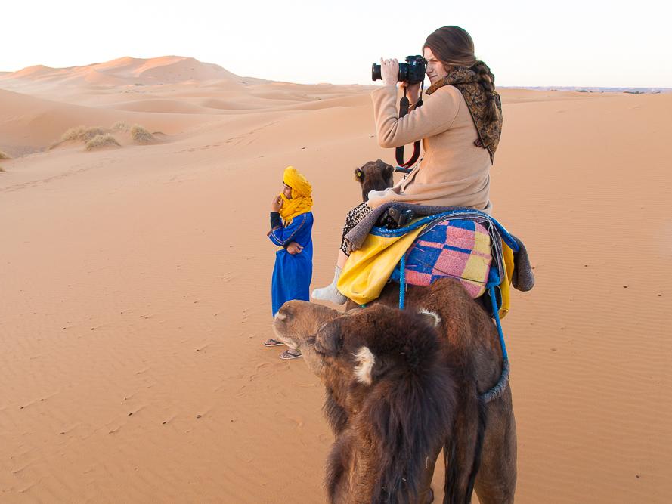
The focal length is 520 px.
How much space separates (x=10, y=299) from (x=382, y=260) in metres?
7.67

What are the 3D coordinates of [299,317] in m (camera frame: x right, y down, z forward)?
(-0.14, 0.26, 2.01)

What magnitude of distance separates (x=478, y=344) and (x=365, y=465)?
728 mm

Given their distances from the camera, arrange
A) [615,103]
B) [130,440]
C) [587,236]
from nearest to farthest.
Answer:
[130,440] → [587,236] → [615,103]

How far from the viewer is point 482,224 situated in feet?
8.42

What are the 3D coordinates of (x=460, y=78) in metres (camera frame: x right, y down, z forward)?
(0.59, -0.82, 2.45)

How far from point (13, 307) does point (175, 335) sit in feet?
9.89

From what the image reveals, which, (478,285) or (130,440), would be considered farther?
(130,440)

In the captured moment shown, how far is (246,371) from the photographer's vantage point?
561 cm

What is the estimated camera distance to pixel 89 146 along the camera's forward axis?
2510 centimetres

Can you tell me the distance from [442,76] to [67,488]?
13.3ft

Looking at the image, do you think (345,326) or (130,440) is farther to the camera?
(130,440)

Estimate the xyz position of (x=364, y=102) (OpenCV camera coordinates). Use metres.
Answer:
(2.28, -11.94, 41.41)

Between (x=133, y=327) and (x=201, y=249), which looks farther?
(x=201, y=249)

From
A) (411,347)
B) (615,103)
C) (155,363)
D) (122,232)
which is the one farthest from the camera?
(615,103)

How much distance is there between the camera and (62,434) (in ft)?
15.3

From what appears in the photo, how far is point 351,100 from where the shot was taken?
43233mm

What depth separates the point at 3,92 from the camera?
118 ft

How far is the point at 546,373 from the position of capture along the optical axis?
5232 millimetres

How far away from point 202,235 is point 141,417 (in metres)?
6.04

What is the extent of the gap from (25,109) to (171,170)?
804 inches

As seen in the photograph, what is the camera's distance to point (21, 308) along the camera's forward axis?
762cm

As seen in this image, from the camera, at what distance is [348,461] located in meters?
1.73
